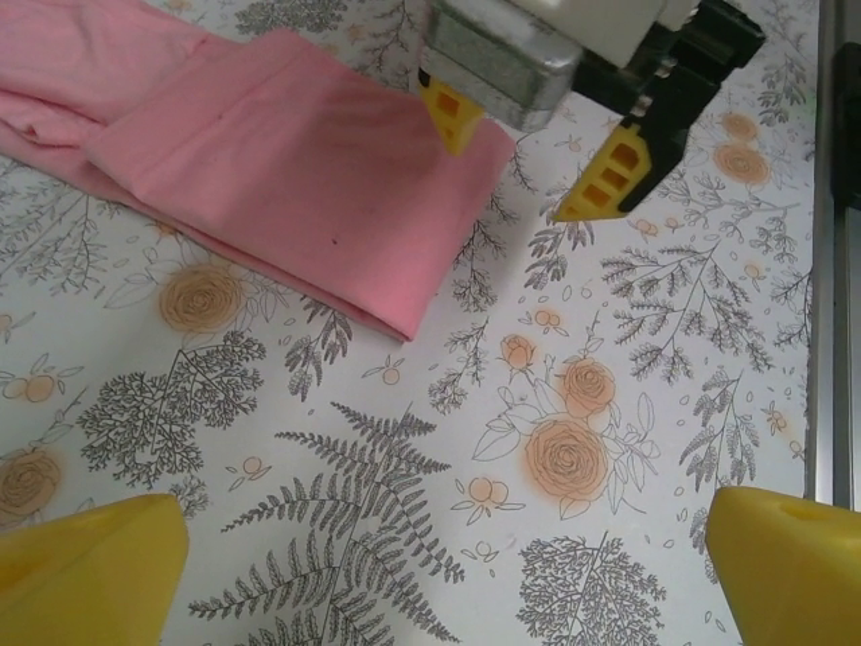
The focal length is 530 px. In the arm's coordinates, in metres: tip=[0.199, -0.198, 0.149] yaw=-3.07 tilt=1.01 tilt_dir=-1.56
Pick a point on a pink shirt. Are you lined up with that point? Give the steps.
Pink shirt: pixel (296, 162)
Where the gripper would land, going straight down: (411, 589)
Offset right in the image: about -0.071 m
Offset up in the image: about 0.217 m
Image right, in the arm's axes = (cos(yaw), sin(yaw)) = (cos(-3.07), sin(-3.07)) = (-0.997, -0.072)
Image up, in the arm's axes = (-sin(yaw), cos(yaw)) = (0.072, -0.997)
Move = offset right * image right + offset up * image up = -0.071 * (-0.997, -0.072) + 0.217 * (0.072, -0.997) = (0.086, -0.211) m
Target = tip + move = (0.199, -0.198) + (0.086, -0.211) = (0.285, -0.409) m
Length of the move = sqrt(0.086^2 + (-0.211)^2) = 0.228 m
Lined up (within 0.02 m)? 0.228 >= 0.02, so no
